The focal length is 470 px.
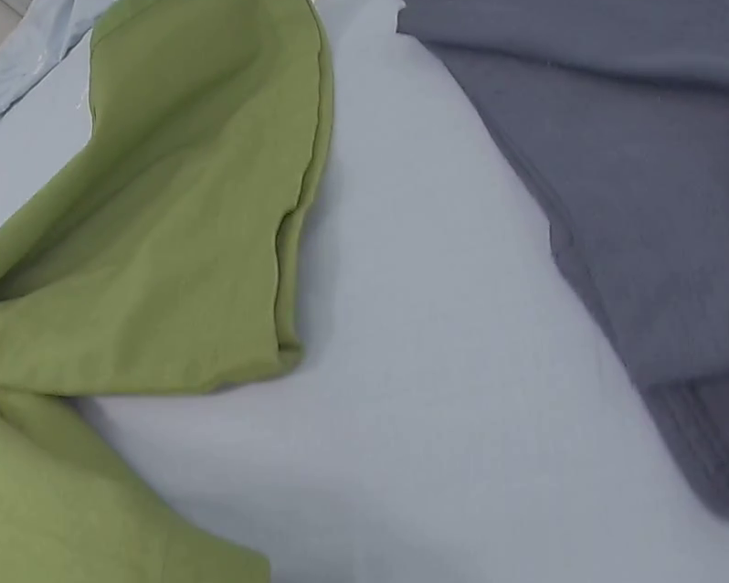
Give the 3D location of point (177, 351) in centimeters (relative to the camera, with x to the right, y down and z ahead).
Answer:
(-6.5, 2.0, 15.7)

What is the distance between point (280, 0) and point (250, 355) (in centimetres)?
19.7

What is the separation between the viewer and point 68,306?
7.28 inches

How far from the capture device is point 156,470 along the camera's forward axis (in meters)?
0.145

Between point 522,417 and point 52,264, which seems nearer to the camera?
point 522,417

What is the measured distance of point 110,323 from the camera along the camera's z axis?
0.554ft

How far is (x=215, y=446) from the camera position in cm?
14.1

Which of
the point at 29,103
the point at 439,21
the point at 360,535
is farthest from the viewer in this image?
the point at 29,103

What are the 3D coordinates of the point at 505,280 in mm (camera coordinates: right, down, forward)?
(40, -4, 140)

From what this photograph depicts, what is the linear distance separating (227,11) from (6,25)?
161.9cm

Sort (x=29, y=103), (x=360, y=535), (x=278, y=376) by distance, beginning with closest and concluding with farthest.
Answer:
(x=360, y=535), (x=278, y=376), (x=29, y=103)

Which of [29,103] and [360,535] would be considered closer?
[360,535]

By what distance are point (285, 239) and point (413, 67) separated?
4.03 inches

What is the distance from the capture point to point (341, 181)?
0.186m

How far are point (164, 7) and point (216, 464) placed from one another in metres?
0.228

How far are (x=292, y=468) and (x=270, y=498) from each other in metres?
0.011

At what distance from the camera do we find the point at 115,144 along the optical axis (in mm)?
228

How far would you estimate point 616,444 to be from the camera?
0.108 metres

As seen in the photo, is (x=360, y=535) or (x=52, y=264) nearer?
(x=360, y=535)

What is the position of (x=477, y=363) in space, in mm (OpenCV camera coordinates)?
(30, 18, 130)

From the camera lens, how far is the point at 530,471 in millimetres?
110

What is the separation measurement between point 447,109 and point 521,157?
4.4 centimetres

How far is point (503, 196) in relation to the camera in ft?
0.511
